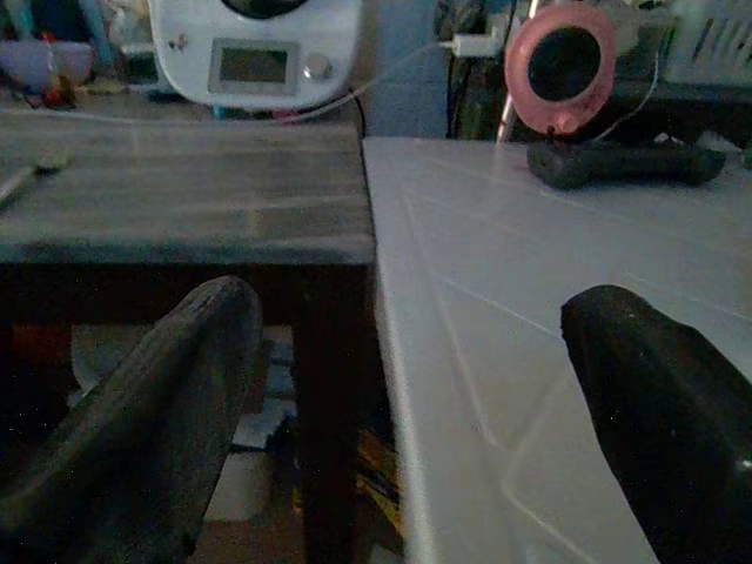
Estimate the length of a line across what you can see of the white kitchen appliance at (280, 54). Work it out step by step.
True size ~ 25.3 cm
Endpoints: (158, 54), (355, 54)
Apparent size = 355 - 158 = 197 px
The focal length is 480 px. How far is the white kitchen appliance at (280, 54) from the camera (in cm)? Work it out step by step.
Depth = focal length * true size / apparent size = 480 * 25.3 / 197 = 61.6 cm
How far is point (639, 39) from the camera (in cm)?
57.0
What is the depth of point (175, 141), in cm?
52.2
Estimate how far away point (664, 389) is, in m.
0.068
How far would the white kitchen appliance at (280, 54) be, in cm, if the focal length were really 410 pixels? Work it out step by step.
Depth = focal length * true size / apparent size = 410 * 25.3 / 197 = 52.7 cm
